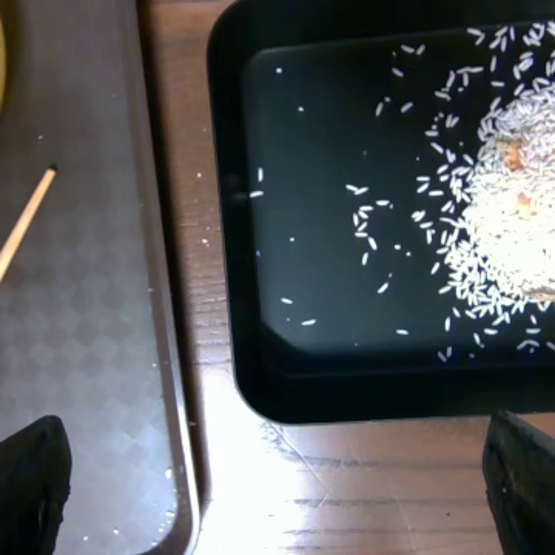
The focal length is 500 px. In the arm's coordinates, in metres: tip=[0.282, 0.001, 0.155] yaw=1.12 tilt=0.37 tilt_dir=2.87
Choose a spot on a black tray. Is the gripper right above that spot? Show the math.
Black tray: at (335, 370)
Spot straight below the gripper: (289, 321)
Offset right in the image ≈ 0.025 m
Offset up in the image ≈ -0.026 m
Image right, in the arm's axes = (cos(yaw), sin(yaw)) = (cos(1.12), sin(1.12)) = (0.436, 0.900)
Image up, in the arm's axes = (-sin(yaw), cos(yaw)) = (-0.900, 0.436)
Move = offset right · image right + offset up · image up = 0.025 · (0.436, 0.900) + (-0.026) · (-0.900, 0.436) = (0.034, 0.011) m
New position = tip + move = (0.282, 0.001) + (0.034, 0.011) = (0.316, 0.012) m
Length of the move = √(0.034² + 0.011²) = 0.036 m
Lined up (within 0.02 m)? 0.036 ≥ 0.02, so no
